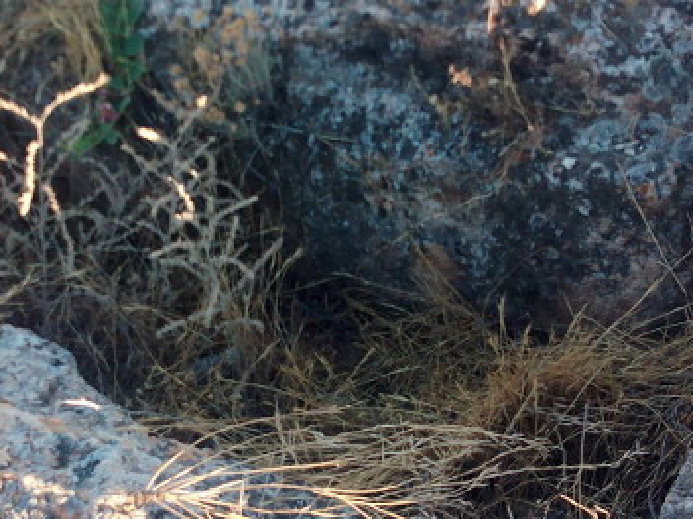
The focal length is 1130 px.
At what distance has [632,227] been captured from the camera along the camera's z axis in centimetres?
287

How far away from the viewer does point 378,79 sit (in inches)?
120

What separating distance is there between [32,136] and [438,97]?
1.23 m

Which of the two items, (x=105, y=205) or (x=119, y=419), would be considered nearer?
(x=119, y=419)

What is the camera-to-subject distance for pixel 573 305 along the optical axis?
118 inches

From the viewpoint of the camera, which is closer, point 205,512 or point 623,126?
point 205,512

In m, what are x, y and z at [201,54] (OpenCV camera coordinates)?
(-0.39, -0.56, 3.07)

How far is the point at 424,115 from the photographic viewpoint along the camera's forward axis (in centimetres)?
301

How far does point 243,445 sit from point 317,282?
805 millimetres

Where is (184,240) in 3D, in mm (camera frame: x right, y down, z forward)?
(-417, -48, 2877)

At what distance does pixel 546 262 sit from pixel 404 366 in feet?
1.57

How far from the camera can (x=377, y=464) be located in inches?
99.4

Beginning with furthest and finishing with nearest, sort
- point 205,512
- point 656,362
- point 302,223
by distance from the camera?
point 302,223 > point 656,362 > point 205,512

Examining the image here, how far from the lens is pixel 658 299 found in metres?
2.89

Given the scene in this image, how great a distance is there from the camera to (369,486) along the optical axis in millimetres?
2441

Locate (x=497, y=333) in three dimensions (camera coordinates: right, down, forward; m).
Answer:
(0.41, 0.20, 3.09)

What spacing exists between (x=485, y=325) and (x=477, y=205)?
1.08 ft

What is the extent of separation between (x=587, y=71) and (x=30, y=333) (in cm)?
156

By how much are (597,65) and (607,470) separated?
101 centimetres

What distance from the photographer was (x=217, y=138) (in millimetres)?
3143

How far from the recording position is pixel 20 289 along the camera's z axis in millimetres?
3003

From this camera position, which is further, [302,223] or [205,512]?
[302,223]

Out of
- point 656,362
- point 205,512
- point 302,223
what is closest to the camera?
point 205,512
